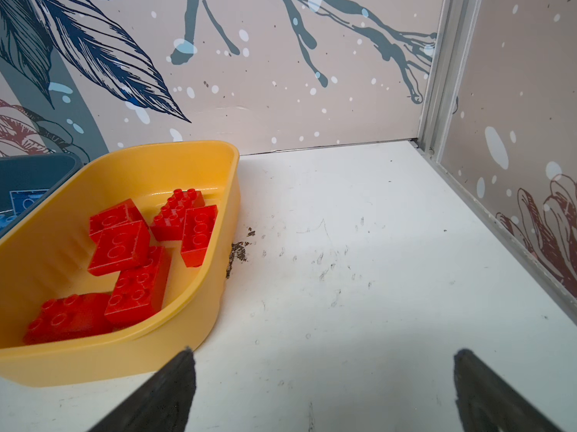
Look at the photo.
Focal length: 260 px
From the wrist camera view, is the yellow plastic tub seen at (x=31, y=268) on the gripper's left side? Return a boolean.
true
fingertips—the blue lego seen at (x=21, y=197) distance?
41.3 cm
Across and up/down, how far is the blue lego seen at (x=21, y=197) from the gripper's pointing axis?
34.9 cm left, then 3.1 cm down
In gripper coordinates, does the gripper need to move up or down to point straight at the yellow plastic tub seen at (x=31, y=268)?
down
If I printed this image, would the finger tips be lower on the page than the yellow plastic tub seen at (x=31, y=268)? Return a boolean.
true
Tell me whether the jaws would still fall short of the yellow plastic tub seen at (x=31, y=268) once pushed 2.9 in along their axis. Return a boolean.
true
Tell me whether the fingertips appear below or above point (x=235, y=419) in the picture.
above
